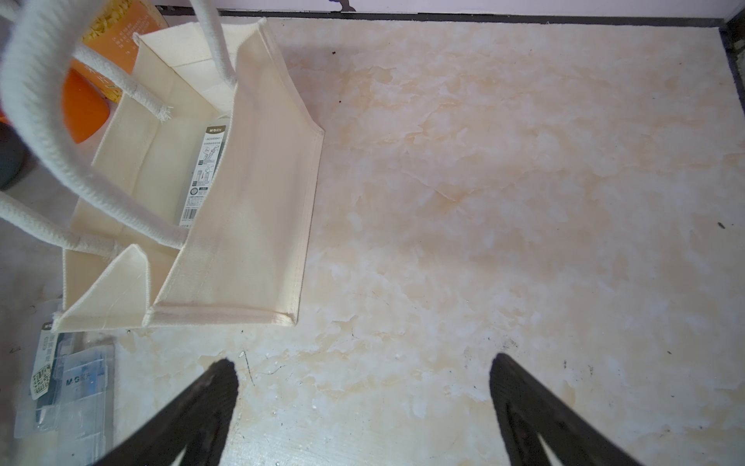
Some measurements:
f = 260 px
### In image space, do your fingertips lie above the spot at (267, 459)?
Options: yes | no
yes

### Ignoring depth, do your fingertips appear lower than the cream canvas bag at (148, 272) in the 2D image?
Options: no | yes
yes

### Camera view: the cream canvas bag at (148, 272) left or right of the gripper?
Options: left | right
left

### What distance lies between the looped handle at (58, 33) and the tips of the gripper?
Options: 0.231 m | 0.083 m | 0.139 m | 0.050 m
0.139 m

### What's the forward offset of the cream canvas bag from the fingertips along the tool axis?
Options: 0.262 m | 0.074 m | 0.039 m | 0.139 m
0.074 m

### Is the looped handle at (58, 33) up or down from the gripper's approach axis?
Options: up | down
up

